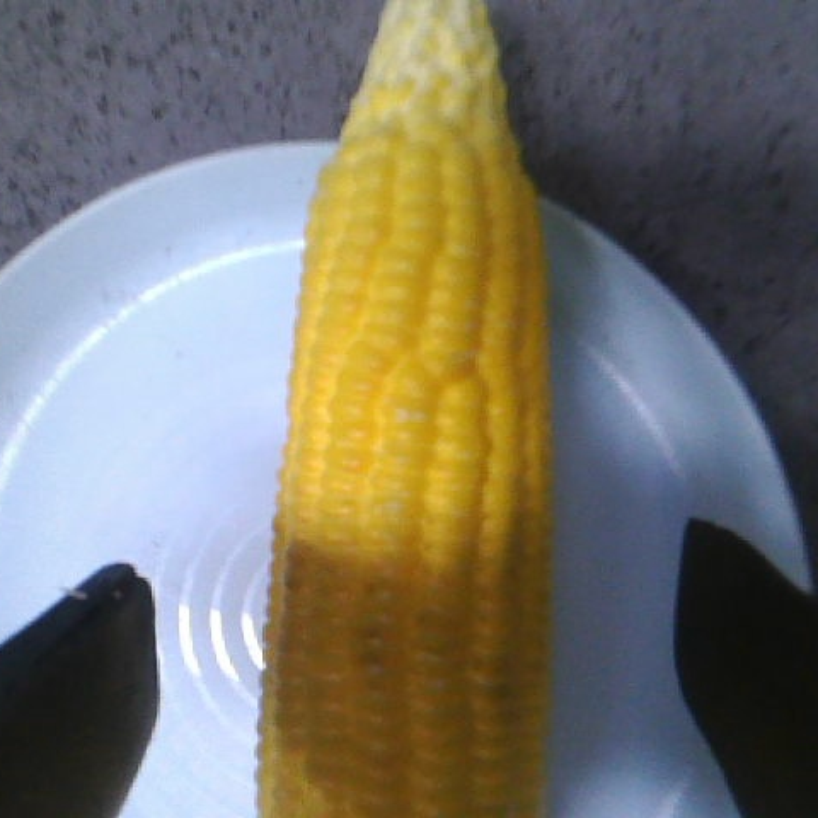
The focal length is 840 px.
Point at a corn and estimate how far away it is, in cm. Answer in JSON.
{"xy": [404, 677], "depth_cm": 11.9}
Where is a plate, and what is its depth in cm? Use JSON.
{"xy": [91, 421], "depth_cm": 18.3}
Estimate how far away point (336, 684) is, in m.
0.120
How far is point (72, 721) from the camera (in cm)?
9.1
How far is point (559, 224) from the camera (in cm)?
15.5
